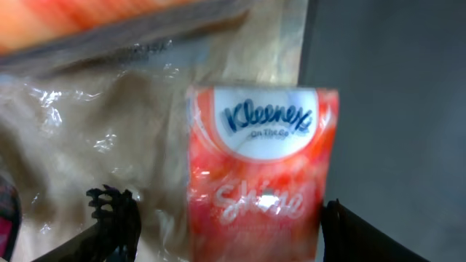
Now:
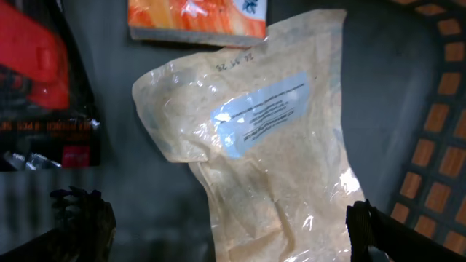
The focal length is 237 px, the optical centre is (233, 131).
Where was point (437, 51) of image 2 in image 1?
out of view
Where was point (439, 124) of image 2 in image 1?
out of view
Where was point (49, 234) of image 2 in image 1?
on the gripper
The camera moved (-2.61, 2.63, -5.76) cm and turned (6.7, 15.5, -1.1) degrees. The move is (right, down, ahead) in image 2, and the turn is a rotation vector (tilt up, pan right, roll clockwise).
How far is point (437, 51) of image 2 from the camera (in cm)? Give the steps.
In image 1: out of view, so can't triangulate
Estimated depth: about 22.1 cm
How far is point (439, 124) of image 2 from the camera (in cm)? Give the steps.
In image 1: out of view, so can't triangulate
Estimated depth: about 22.7 cm
